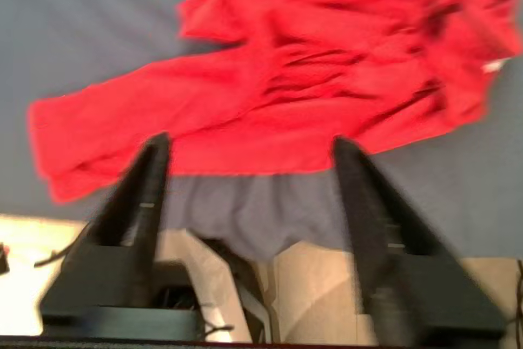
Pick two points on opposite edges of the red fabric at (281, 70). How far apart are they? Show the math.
Physical span: about 52.9 cm
Endpoints: (39, 100), (522, 41)
Span in the image = sqrt((522 - 39)^2 + (100 - 41)^2) = 487 px
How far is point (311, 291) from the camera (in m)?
0.894
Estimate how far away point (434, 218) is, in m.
0.357
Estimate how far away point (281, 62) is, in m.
0.355
